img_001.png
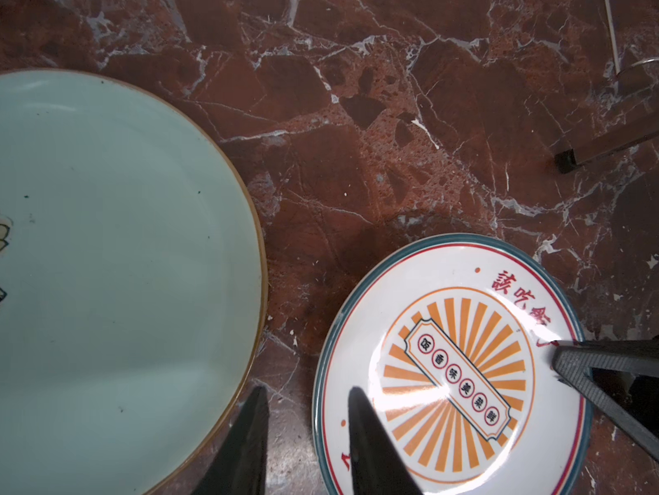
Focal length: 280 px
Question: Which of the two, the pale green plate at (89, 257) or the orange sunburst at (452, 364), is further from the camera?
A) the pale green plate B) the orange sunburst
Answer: B

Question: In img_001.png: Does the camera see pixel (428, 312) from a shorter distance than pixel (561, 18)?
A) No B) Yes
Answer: B

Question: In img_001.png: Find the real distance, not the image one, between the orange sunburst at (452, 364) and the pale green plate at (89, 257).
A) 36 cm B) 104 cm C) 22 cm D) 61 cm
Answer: C

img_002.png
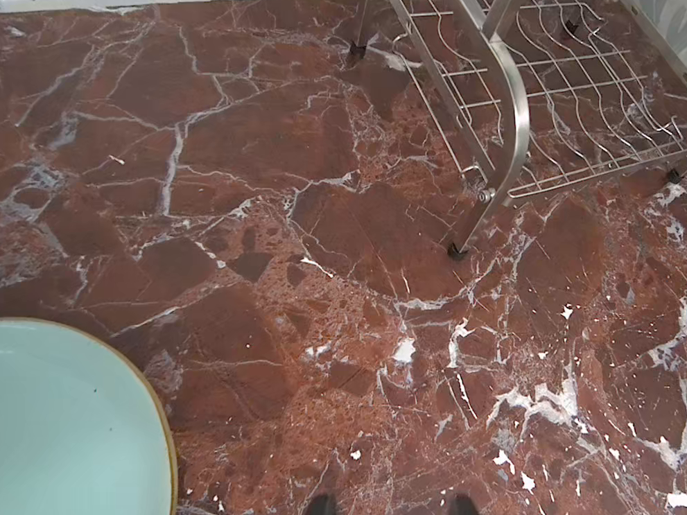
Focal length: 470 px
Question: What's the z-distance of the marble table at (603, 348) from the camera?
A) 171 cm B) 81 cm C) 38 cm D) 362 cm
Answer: C

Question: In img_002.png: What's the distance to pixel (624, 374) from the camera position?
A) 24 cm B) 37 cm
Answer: B

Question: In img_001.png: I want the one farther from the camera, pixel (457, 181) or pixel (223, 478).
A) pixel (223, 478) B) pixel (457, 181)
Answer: B

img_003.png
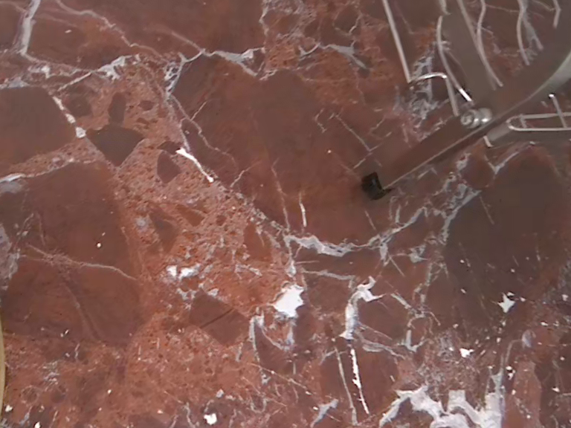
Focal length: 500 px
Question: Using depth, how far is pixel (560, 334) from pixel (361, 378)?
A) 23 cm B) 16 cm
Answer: B

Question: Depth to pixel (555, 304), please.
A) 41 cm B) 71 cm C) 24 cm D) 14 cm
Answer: A

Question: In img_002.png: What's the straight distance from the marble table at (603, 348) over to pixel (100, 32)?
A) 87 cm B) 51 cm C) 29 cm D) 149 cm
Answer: B

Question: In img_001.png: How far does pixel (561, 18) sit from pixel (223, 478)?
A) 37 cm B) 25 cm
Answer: A

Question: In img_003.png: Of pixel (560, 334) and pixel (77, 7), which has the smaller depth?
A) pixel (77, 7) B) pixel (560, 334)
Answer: A

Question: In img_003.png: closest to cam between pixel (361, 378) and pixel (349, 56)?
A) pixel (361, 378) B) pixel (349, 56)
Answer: A

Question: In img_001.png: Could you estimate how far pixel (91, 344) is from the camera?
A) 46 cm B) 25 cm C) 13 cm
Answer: C

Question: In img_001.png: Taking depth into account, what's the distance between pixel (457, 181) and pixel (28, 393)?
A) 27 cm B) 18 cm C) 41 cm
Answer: A

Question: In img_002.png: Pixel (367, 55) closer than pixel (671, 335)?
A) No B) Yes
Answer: A

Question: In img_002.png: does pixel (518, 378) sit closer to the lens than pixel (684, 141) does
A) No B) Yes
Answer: B

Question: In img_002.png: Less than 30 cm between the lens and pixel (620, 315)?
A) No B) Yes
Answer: A

